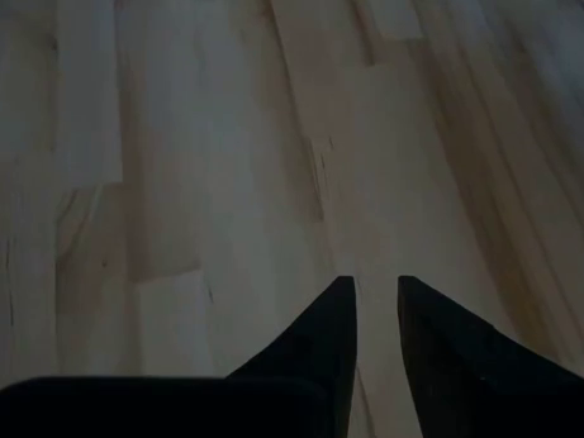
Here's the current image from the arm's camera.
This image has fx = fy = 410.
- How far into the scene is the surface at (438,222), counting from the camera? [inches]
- 12.1 inches
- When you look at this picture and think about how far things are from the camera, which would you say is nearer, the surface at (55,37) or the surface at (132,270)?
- the surface at (132,270)
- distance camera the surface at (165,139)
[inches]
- 13.1 inches
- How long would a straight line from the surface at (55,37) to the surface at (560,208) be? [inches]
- 17.6 inches
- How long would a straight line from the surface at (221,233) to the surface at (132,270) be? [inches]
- 2.5 inches
